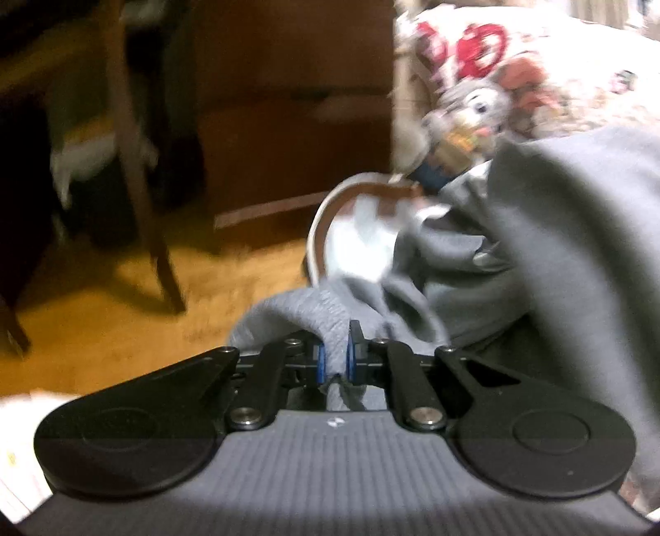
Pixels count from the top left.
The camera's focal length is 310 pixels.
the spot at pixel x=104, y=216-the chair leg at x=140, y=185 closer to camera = chair leg at x=140, y=185
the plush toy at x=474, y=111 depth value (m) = 0.601
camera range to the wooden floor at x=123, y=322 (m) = 0.402
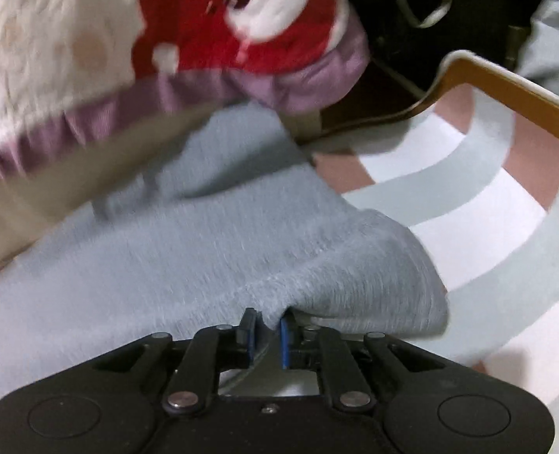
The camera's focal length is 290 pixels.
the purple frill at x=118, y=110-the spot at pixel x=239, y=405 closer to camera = spot at pixel x=239, y=405
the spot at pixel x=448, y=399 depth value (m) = 0.049
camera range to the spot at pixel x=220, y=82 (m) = 0.249
